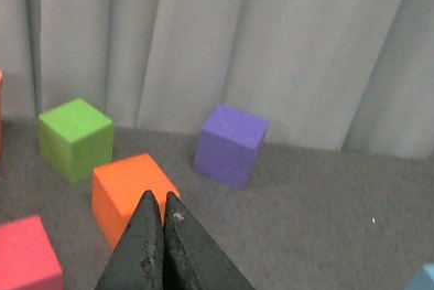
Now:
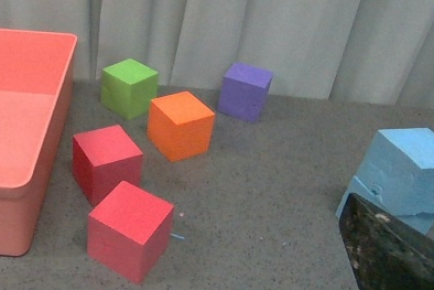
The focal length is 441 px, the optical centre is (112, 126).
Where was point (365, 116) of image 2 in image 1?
[388, 177]
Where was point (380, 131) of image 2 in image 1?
[427, 269]
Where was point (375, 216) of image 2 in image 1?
on the gripper
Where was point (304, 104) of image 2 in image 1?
[309, 158]
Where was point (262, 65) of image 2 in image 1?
[255, 107]
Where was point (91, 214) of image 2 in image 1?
out of view
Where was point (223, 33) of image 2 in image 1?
[203, 66]
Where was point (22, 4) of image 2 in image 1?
out of view
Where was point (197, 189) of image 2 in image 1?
out of view
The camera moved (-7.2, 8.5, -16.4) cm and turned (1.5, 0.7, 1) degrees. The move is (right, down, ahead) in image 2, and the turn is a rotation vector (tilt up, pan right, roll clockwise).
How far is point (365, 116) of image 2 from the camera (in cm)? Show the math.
Match in image 1: (388, 177)
Lens distortion: small
With the camera's turn undone = (388, 177) rotated by (-1.5, -0.7, -1) degrees = (382, 184)
Parallax in y = 184 − 116 = 68 px
Pixels from centre = 184 − 126 = 58 px
Depth = (focal length × move down − pixels from centre × move ahead) ÷ parallax = (441 × 8.5 − 58 × (-16.4)) ÷ 68 = (3748.5 − (-951.2)) ÷ 68 = 4699.7 ÷ 68 = 69.1 cm
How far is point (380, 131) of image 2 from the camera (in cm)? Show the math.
Match in image 1: (427, 269)
Lens distortion: small
With the camera's turn undone = (427, 269) rotated by (-1.5, -0.7, -1) degrees = (424, 275)
Parallax in y = 275 − 131 = 144 px
Pixels from centre = 275 − 126 = 149 px
Depth = (focal length × move down − pixels from centre × move ahead) ÷ parallax = (441 × 8.5 − 149 × (-16.4)) ÷ 144 = (3748.5 − (-2443.6)) ÷ 144 = 6192.1 ÷ 144 = 43.0 cm
